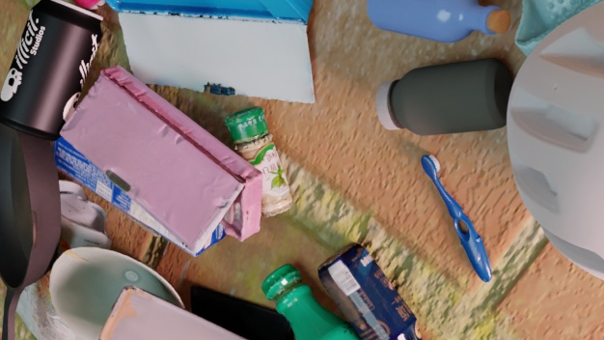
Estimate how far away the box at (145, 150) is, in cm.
91.4
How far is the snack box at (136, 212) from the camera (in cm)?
100.1
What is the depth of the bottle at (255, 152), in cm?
90.2
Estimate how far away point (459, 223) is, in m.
0.801
